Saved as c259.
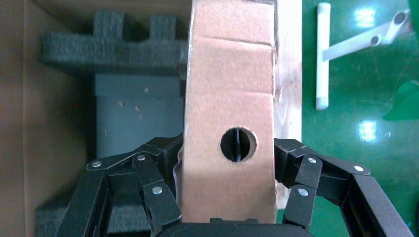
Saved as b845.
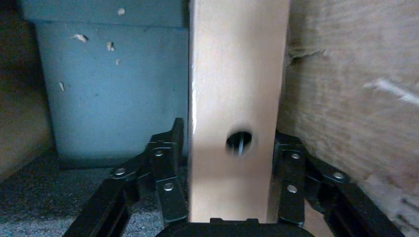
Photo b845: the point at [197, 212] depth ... 5 inches
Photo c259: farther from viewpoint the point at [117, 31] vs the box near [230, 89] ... the point at [117, 31]
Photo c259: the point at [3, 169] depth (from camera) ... 10 inches
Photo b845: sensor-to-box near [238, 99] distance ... 5 inches
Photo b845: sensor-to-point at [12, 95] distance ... 9 inches
